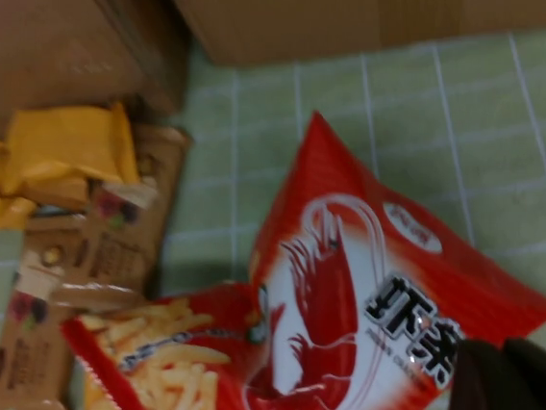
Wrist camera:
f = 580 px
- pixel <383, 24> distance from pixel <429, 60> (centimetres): 4.2
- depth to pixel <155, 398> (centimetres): 27.9
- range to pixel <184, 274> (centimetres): 38.8
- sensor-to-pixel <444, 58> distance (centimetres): 41.9
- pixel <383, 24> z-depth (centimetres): 41.1
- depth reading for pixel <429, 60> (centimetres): 42.1
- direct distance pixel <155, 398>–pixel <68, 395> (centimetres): 11.8
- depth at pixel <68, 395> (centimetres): 36.8
